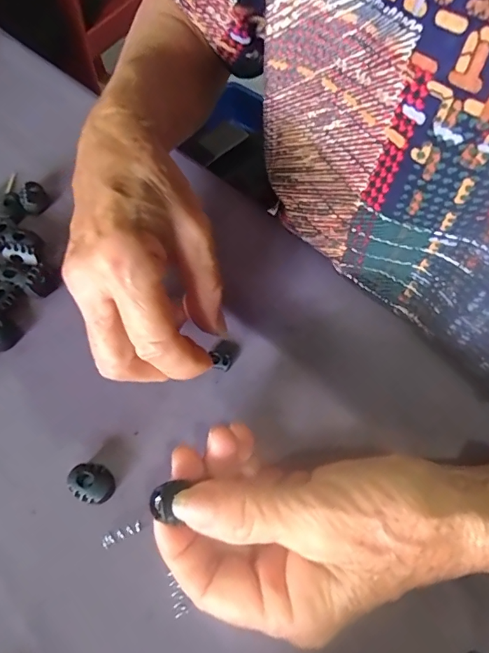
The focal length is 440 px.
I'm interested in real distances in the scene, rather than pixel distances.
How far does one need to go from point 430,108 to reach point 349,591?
183 millimetres

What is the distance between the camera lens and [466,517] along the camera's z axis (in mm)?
161

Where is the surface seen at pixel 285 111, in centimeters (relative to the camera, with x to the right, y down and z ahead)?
(2.4, -12.6, 25.9)

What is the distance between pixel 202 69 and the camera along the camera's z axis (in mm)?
294

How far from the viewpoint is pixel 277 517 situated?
0.162 m

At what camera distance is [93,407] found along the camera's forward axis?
24.6 cm

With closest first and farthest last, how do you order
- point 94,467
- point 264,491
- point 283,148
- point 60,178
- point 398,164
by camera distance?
point 264,491 → point 398,164 → point 94,467 → point 283,148 → point 60,178

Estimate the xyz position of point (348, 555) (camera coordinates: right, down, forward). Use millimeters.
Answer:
(37, 81, 156)

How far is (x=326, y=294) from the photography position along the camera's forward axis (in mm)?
276

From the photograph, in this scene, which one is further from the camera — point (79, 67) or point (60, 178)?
point (79, 67)

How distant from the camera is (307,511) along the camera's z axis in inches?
6.29

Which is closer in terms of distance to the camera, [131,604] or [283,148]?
[131,604]

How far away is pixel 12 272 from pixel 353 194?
0.683ft

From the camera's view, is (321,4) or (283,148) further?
(283,148)

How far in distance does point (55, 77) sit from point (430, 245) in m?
0.370

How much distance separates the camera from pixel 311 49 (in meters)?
0.223

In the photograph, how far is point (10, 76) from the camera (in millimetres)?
381

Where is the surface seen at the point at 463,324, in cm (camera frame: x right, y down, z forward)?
(11.2, -0.1, 22.5)

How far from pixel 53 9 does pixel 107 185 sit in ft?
2.013

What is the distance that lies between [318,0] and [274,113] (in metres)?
0.066

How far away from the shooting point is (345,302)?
0.272 metres

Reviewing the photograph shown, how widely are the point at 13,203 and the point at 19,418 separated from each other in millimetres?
149

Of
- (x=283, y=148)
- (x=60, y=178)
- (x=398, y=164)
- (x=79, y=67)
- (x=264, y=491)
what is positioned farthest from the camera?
(x=79, y=67)
